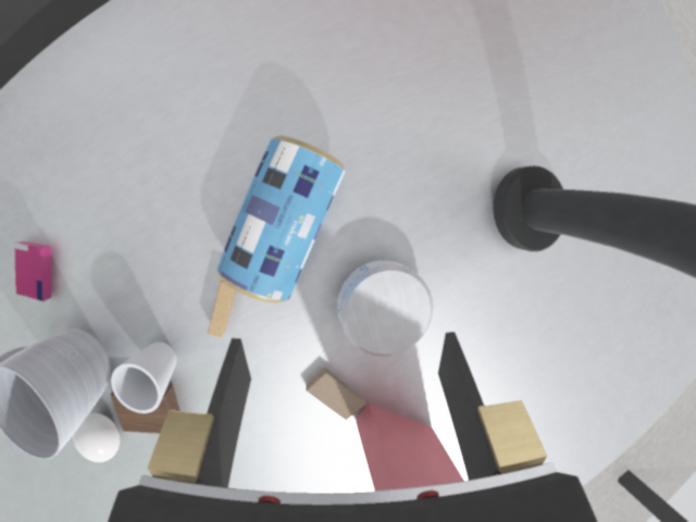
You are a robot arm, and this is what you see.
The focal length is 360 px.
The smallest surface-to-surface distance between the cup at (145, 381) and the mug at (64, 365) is 4 centimeters.
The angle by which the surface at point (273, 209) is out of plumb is 79 deg.
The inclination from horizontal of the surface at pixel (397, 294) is 0 deg.
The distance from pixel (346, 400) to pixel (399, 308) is 11 centimeters.
